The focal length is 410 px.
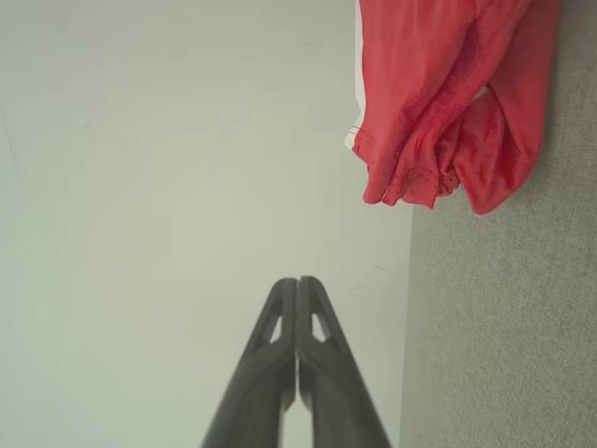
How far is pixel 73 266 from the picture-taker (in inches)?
19.23

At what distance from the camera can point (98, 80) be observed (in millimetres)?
449

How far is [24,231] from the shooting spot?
0.48m

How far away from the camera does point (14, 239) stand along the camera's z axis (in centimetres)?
47.8

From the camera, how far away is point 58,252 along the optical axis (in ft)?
1.59

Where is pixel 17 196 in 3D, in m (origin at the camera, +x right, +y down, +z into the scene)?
(-0.313, -0.030, 0.468)

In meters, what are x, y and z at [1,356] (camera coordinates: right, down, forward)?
(-0.378, 0.168, 0.504)

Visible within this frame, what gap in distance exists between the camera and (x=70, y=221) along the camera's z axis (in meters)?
0.48

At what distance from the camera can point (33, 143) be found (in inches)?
17.99

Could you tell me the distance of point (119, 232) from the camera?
485 millimetres

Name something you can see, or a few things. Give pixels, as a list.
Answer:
- garment (447, 72)
